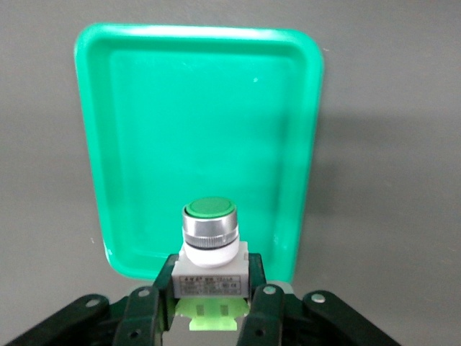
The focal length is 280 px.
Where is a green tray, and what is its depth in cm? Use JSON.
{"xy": [197, 112], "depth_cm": 33.2}
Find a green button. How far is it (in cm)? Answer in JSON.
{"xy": [210, 207], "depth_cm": 13.9}
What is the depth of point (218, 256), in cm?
13.2
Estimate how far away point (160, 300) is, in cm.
12.1
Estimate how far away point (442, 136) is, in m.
0.311
